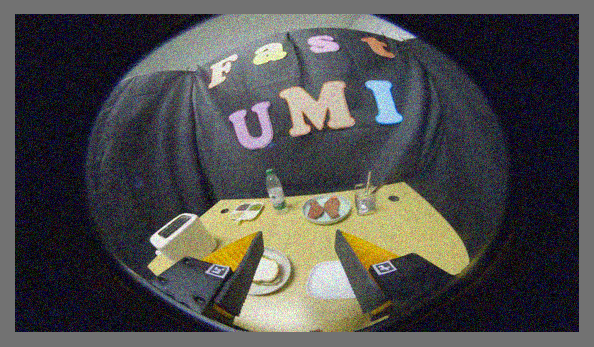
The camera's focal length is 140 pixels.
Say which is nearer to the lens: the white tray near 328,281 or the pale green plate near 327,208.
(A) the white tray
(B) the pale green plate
(A)
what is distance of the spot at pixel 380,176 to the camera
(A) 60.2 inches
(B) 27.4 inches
(B)
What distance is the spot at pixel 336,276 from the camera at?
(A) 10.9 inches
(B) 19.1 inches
(A)
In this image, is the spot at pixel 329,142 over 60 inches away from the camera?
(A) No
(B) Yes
(A)
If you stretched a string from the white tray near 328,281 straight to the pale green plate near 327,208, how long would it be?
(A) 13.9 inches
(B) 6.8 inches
(A)
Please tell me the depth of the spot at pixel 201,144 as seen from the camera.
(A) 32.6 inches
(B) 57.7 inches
(A)
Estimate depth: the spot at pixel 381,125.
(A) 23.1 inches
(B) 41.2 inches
(A)
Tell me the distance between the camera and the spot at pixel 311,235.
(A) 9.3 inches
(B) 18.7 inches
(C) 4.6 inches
(B)
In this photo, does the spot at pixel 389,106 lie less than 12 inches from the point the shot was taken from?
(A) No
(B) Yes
(A)
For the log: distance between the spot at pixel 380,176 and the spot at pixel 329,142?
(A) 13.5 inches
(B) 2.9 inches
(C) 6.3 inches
(A)
